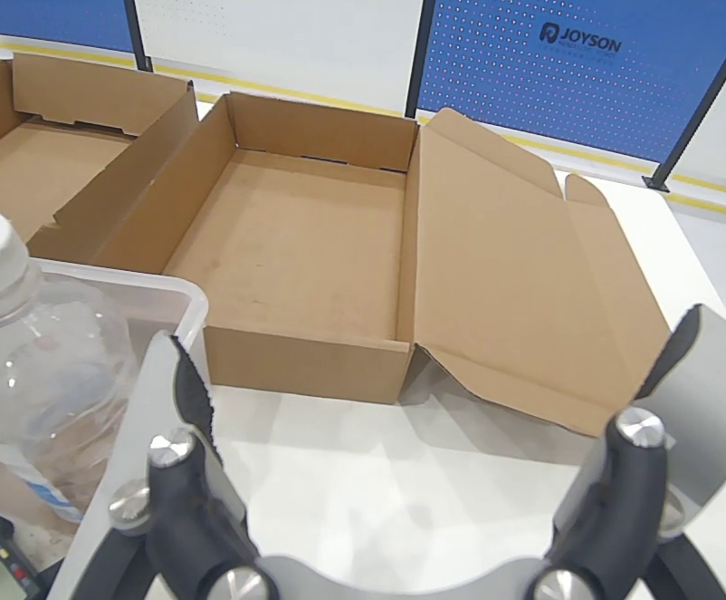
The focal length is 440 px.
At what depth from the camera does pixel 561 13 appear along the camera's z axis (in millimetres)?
1905

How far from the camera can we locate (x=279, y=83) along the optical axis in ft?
7.988

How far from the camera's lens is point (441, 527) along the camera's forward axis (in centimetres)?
25.7

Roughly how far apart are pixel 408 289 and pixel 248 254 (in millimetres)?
161

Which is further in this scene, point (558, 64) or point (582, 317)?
point (558, 64)

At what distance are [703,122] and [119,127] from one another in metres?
2.691

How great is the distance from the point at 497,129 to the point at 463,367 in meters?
2.416

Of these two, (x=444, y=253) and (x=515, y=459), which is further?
(x=444, y=253)

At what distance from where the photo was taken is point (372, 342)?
26.7cm

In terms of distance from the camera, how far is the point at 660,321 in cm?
39.1

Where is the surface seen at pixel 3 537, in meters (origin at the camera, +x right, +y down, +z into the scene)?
(-0.187, 0.123, 0.226)

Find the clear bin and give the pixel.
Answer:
(103,275)

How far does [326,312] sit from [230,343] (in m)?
0.104

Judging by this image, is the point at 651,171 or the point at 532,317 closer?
the point at 532,317

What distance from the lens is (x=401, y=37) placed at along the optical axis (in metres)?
2.138

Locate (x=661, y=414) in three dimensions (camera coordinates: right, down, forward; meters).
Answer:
(0.061, 0.023, 0.081)

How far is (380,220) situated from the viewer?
459 millimetres

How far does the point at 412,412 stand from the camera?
1.018 feet

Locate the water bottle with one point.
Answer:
[23,378]
